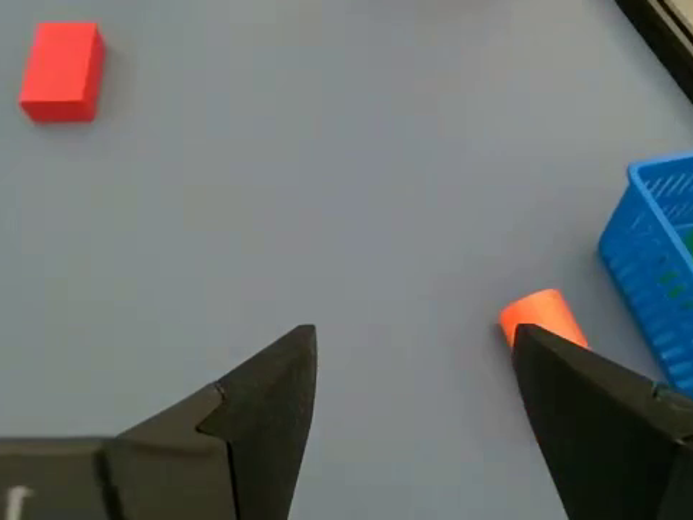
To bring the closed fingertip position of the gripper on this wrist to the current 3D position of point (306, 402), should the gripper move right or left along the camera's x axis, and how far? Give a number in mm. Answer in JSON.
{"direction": "left", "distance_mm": 24}

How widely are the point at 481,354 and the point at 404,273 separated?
0.05m

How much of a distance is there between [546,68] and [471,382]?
221mm

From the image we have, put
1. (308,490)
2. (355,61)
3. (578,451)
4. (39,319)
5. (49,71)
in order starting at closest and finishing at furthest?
(578,451) → (308,490) → (39,319) → (49,71) → (355,61)

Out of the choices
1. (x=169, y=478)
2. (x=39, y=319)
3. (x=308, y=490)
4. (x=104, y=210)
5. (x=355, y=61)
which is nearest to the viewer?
(x=169, y=478)

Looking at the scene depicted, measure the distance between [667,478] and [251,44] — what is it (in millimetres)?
301

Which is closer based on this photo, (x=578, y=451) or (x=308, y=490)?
(x=578, y=451)

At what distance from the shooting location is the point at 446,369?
204mm

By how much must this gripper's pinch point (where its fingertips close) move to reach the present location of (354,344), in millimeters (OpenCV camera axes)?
(-12, 18, 98)

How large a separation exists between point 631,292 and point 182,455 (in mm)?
231

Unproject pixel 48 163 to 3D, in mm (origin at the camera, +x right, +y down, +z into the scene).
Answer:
(-148, -48, 239)

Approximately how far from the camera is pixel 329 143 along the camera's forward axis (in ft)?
0.85

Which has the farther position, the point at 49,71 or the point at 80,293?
the point at 49,71

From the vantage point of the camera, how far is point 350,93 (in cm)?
27.7

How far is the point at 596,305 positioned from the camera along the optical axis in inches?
8.81

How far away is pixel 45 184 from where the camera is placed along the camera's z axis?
0.23 meters

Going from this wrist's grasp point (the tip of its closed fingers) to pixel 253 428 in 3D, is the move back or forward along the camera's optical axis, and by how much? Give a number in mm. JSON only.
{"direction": "back", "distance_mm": 44}

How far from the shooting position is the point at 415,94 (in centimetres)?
28.2

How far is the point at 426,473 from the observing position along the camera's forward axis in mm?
184

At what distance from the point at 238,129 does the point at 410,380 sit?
6.36 inches

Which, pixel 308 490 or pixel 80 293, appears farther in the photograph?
pixel 80 293

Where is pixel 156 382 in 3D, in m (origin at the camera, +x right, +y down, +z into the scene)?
(-0.077, 0.050, 0.194)

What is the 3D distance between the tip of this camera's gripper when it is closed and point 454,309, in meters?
0.12

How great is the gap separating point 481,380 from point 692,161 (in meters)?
0.14

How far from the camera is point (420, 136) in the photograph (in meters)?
0.27

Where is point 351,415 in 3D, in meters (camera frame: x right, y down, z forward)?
(0.002, 0.064, 0.192)

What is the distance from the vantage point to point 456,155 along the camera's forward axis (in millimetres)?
262
